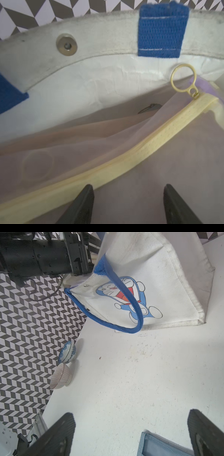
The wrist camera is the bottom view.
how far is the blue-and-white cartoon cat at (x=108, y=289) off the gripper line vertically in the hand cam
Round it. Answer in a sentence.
The gripper's vertical error to the blue-and-white cartoon cat at (x=108, y=289), expressed in its own frame, is 6 cm up.
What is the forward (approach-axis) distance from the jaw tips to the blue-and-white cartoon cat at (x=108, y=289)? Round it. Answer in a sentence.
The axial distance from the jaws to the blue-and-white cartoon cat at (x=108, y=289) is 25 cm.
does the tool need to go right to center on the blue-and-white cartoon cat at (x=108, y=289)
No
